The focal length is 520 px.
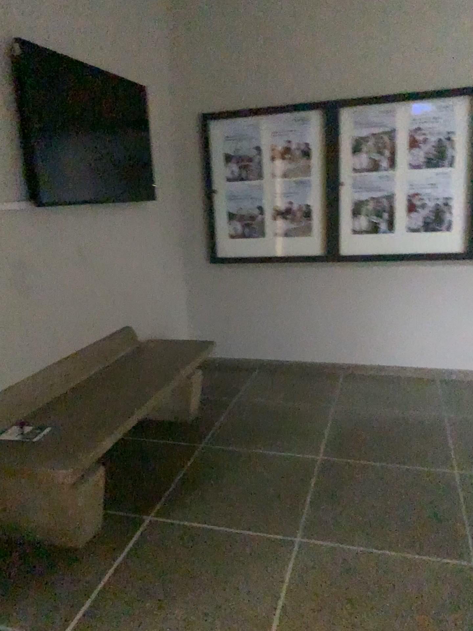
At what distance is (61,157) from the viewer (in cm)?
259

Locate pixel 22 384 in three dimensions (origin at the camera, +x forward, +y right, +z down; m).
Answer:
(2.44, -0.99, 0.35)

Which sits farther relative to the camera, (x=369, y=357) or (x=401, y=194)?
(x=369, y=357)

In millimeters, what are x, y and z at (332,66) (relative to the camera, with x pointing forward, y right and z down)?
(3648, 677, -1685)

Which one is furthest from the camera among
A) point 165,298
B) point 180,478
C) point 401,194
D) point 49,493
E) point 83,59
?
point 165,298

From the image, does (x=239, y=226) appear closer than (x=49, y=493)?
No

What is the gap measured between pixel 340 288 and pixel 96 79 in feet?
7.29

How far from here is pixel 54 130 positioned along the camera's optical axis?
2.51 meters

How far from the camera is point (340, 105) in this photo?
369cm

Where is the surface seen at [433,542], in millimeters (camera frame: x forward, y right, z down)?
(2113, 800, 943)

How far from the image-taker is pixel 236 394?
12.3 ft

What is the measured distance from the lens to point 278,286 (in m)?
4.13

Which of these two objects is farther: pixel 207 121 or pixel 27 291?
pixel 207 121

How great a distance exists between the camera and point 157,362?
3094mm

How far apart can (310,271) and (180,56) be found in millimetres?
1880

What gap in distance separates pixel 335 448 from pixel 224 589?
3.88 ft

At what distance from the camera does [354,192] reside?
3.79 metres

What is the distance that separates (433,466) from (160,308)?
215 cm

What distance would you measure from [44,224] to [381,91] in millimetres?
2439

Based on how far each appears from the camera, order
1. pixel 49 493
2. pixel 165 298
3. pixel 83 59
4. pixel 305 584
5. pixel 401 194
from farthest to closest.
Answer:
pixel 165 298 → pixel 401 194 → pixel 83 59 → pixel 49 493 → pixel 305 584

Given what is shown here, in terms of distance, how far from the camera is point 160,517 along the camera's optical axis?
2.36m

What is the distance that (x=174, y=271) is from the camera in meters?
4.09

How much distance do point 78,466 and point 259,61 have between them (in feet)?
10.1
